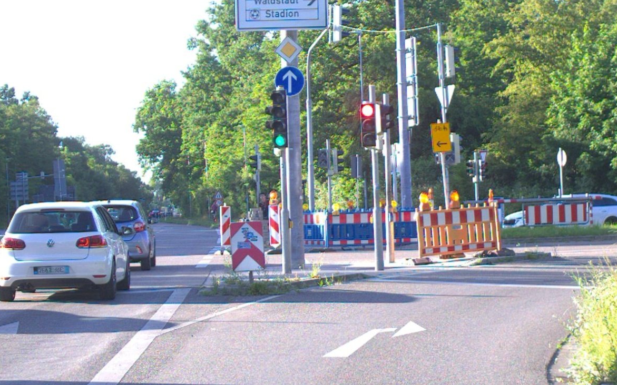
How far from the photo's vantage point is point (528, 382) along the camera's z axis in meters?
15.2

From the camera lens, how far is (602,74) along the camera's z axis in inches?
3146

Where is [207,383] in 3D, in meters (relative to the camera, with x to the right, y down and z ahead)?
(-0.85, 1.60, 15.23)

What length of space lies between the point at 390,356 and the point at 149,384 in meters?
3.32

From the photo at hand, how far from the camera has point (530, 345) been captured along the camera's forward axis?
18.7 m

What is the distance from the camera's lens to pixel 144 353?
18.0 meters

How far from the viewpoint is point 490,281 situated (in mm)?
30202

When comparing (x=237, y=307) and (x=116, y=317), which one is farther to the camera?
(x=237, y=307)

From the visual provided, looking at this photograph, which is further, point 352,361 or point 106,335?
point 106,335

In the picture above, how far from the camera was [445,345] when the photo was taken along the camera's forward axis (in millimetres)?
18810

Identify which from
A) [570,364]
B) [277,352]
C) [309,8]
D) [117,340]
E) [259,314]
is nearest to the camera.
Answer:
[570,364]

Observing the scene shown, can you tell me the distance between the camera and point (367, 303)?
83.3 ft

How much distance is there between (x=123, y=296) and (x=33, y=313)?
9.65 ft

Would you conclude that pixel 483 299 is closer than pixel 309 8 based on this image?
Yes

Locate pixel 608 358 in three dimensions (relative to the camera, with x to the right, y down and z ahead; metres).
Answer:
(2.60, 1.44, 15.65)

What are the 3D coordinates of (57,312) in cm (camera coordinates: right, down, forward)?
(-334, 159, 2399)

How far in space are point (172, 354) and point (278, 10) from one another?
18072 millimetres

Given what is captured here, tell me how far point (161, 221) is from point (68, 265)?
37.7ft

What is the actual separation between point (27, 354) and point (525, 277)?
14.6m

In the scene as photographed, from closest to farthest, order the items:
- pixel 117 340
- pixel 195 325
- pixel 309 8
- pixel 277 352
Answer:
pixel 277 352, pixel 117 340, pixel 195 325, pixel 309 8

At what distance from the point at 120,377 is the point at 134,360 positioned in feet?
5.67

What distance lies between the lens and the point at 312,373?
16139 millimetres

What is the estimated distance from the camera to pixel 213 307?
24884 millimetres
